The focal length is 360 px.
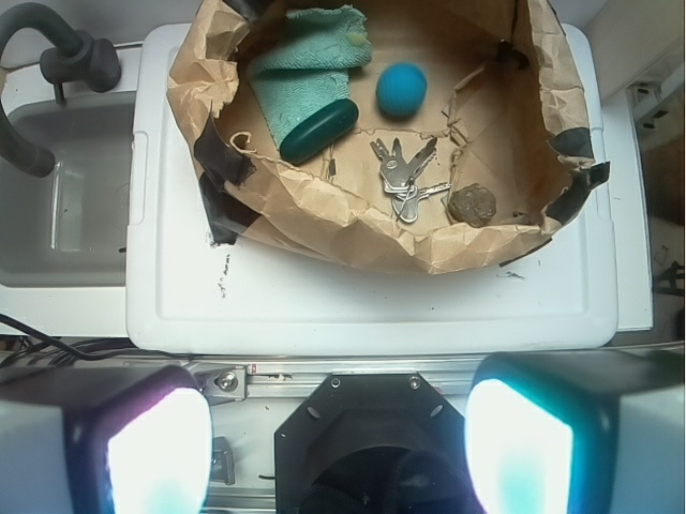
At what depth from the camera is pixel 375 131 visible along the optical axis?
27.7 cm

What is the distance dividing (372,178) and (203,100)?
13.7cm

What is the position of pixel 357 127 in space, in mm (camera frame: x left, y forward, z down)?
(-25, 277, -106)

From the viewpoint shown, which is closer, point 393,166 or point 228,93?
point 228,93

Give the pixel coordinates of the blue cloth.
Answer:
(311, 60)

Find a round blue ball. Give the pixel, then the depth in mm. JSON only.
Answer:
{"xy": [402, 90], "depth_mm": 260}

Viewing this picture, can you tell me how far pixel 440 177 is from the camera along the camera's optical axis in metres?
0.27

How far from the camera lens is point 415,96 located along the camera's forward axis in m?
0.26

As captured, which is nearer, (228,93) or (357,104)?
(228,93)

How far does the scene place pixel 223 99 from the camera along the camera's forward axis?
190 millimetres

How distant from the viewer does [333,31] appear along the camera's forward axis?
25.1cm

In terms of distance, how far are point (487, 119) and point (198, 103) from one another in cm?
21.2

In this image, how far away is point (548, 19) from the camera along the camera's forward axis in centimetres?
19.2

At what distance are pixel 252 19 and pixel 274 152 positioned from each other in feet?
0.32

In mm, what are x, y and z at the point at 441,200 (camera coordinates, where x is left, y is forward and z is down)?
(-88, 268, -47)

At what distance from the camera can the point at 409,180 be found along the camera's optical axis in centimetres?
27.1

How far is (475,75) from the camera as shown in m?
0.27
